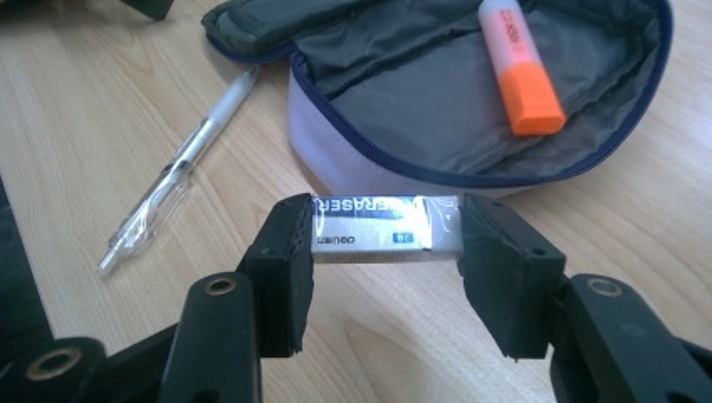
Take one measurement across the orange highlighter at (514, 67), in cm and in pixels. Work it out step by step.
Actual span ≈ 2.3 cm
Edges: (496, 74), (539, 60)
Span in pixels = sqrt((539 - 496)^2 + (74 - 60)^2) = 45 px
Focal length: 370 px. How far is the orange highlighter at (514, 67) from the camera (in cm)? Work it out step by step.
Distance from the camera = focal length * actual span / span in pixels = 370 * 2.3 / 45 = 18.9 cm
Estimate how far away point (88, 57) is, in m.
0.258
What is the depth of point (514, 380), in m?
0.139
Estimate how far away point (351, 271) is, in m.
0.164
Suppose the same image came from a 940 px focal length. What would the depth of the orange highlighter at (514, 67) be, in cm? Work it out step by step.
Distance from the camera = focal length * actual span / span in pixels = 940 * 2.3 / 45 = 48.0 cm
